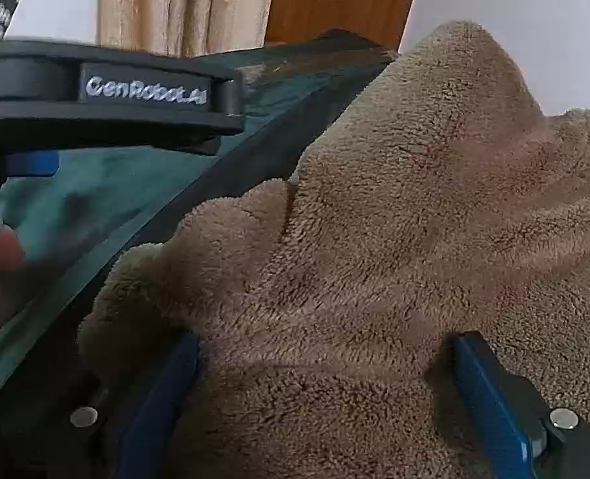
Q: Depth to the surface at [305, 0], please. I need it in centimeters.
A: around 117.9 cm
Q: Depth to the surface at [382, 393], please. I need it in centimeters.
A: around 9.0 cm
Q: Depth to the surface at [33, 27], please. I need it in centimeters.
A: around 62.9 cm
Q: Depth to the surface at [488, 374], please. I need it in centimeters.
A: around 8.1 cm
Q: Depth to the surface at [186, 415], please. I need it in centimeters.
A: around 9.2 cm
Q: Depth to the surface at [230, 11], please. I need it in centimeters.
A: around 75.6 cm
